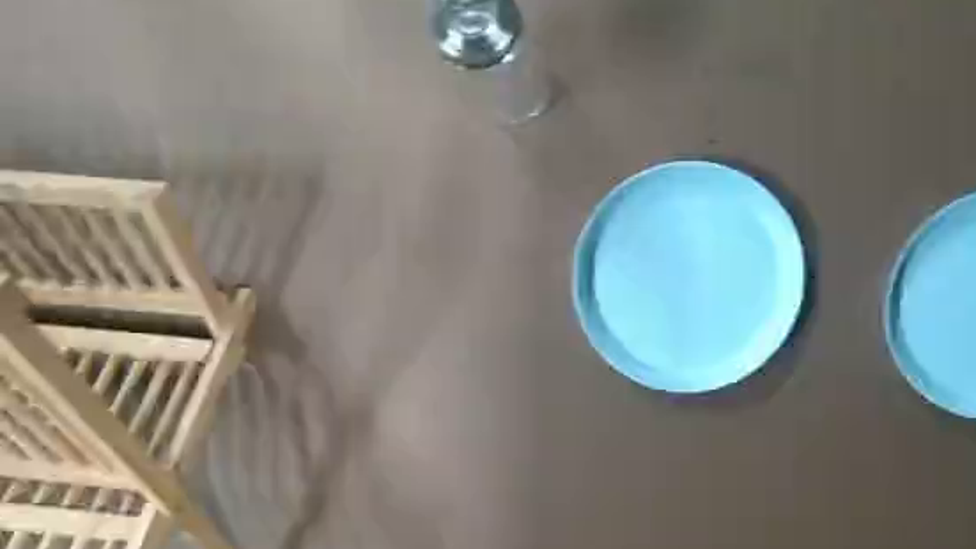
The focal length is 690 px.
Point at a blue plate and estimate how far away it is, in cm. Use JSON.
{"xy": [691, 273], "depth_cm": 56.7}
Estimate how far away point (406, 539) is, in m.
0.628
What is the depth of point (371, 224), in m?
0.582
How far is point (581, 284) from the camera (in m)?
0.569
